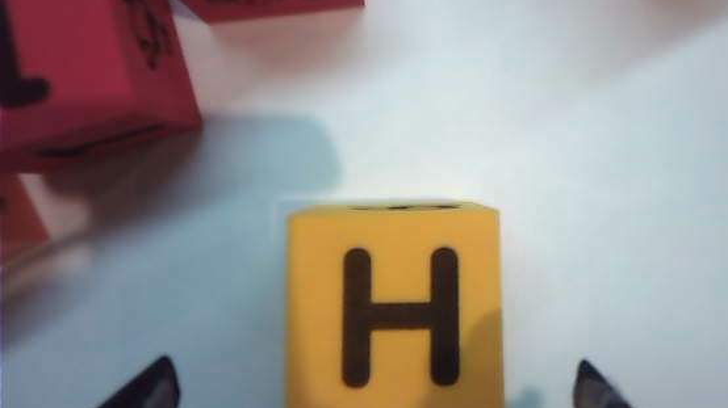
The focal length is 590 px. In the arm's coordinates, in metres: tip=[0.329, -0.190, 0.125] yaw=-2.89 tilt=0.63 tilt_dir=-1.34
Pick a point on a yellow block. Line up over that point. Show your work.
Yellow block: pixel (396, 298)
Spot straight below the gripper: (386, 334)
Error right in the picture ~ 0.002 m
Error up in the picture ~ 0.008 m
Picture right, in the arm's axes = (cos(yaw), sin(yaw)) = (cos(-2.89), sin(-2.89)) = (-0.969, -0.249)
Picture up, in the arm's axes = (-sin(yaw), cos(yaw)) = (0.249, -0.969)
Move = error right * picture right + error up * picture up = 0.002 * (-0.969, -0.249) + 0.008 * (0.249, -0.969) = (0.000, -0.008) m
New position = tip + move = (0.329, -0.190) + (0.000, -0.008) = (0.329, -0.198) m
Distance to move = sqrt(0.000**2 + (-0.008)**2) = 0.008 m
Lined up already (within 0.02 m)? 0.008 < 0.02, so yes
